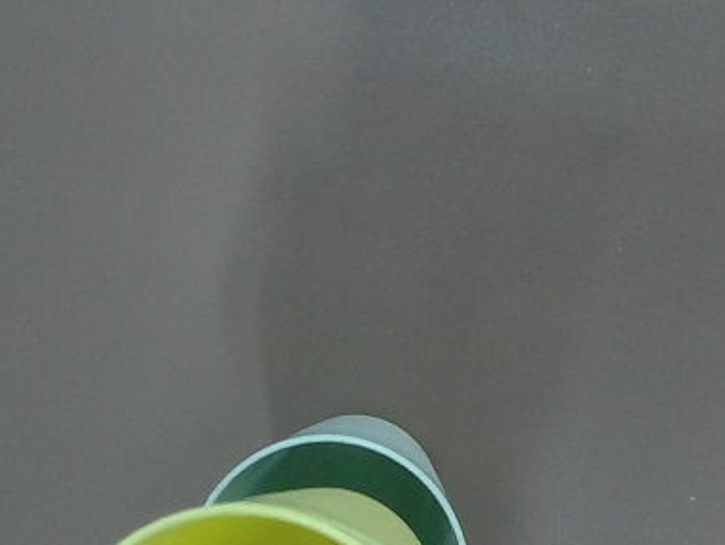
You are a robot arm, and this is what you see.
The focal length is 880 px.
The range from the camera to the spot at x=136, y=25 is 0.33 meters.
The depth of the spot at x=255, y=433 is 0.33 meters.
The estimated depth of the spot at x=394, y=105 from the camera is 0.32 meters.
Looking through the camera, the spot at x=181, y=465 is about 0.33 meters away.
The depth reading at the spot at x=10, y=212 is 0.33 meters.
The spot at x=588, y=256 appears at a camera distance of 0.31 meters.
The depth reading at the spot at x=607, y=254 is 0.31 meters.
